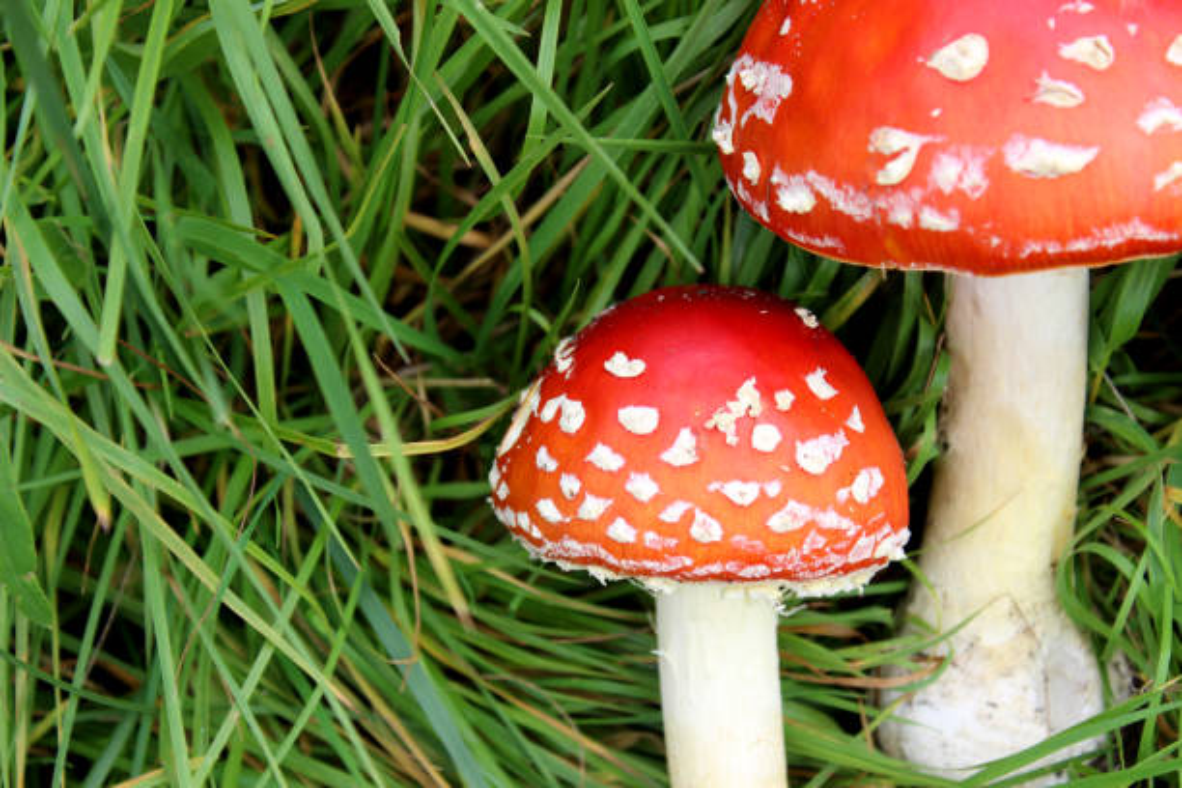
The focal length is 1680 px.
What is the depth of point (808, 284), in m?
0.33
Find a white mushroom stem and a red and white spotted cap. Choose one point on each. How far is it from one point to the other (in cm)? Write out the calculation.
White mushroom stem: at (1005, 528), depth ≈ 32.4 cm
Red and white spotted cap: at (705, 449), depth ≈ 28.2 cm
Difference across the image ≈ 6.3 cm
Depth difference = 32.4 - 28.2 = 4.2 cm
Straight-line distance = √(difference across the image² + depth difference²) = √(6.3² + 4.2²) = 7.6 cm
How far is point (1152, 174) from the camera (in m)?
0.25
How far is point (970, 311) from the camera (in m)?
0.31
